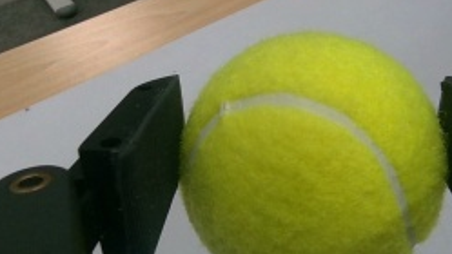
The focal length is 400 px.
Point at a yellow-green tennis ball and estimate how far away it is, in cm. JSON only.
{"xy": [313, 151], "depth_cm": 7.0}
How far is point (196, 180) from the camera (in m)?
0.080
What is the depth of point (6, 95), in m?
0.342
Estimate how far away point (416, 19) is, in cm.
41.0
